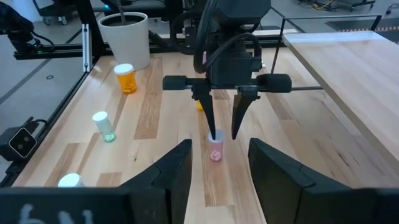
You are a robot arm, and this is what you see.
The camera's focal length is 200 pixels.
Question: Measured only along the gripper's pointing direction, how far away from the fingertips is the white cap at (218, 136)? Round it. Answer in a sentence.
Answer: The along-axis distance from the fingertips to the white cap at (218, 136) works out to 20 centimeters.

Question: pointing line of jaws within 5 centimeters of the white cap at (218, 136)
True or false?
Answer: False.

